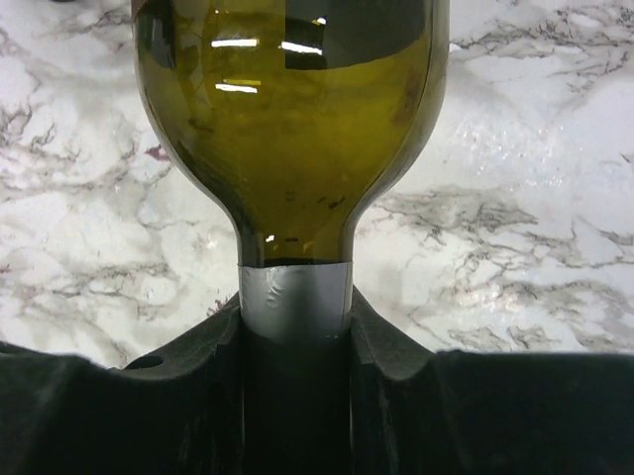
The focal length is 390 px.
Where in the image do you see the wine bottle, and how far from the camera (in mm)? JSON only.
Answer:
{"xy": [288, 130], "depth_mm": 76}

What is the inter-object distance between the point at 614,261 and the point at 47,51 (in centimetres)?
46.0

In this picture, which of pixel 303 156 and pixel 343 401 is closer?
pixel 303 156

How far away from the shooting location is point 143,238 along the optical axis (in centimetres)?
32.8

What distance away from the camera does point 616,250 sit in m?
0.257

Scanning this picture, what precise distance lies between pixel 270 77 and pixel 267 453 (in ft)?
0.299

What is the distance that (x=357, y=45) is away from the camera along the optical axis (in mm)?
76

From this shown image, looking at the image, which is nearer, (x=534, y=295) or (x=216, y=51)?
(x=216, y=51)

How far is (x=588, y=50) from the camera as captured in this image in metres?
0.241

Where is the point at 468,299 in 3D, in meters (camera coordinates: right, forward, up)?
(0.108, 0.282, -0.043)

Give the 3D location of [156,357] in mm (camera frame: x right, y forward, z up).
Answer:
(-34, 80, -24)

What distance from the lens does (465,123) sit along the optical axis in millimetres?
263

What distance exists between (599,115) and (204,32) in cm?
26.8

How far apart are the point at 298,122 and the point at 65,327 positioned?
38.5cm

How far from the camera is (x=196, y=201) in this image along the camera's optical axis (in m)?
0.312

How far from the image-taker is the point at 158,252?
1.075ft

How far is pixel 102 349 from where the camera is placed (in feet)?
1.172

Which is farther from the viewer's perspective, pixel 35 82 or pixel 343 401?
pixel 35 82
